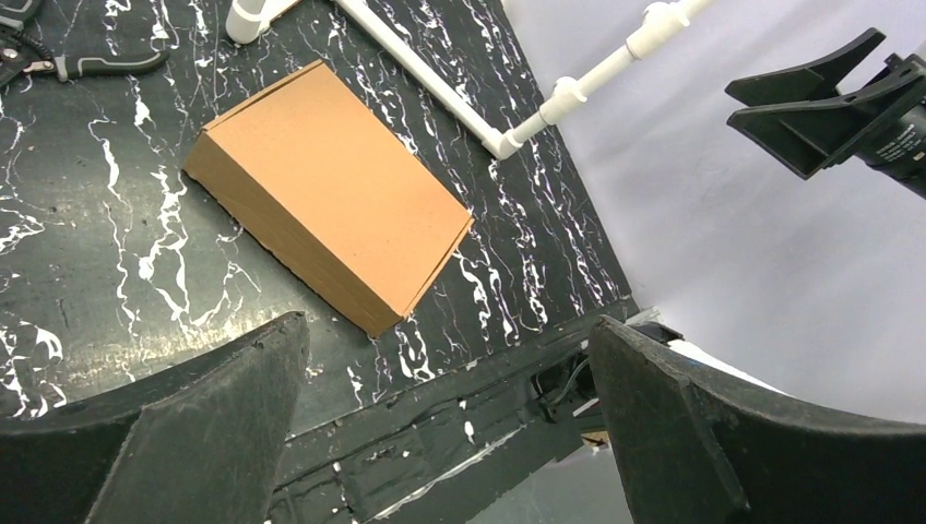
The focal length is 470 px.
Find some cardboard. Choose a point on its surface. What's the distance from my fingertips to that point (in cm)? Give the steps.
Where the fingertips would meet: at (447, 322), depth ≈ 14.9 cm
Cardboard: at (297, 158), depth ≈ 47.3 cm
Forward = object depth - fingertip depth = 47.3 - 14.9 = 32.4 cm
Right of the fingertips ≈ -15.6 cm
Down from the fingertips ≈ -12.6 cm
Total distance = sqrt(forward^2 + right^2 + down^2) = sqrt(32.4^2 + (-15.6)^2 + (-12.6)^2) = 38.1 cm
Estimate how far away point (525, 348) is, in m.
0.664
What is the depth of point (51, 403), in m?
0.343
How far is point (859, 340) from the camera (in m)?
0.679
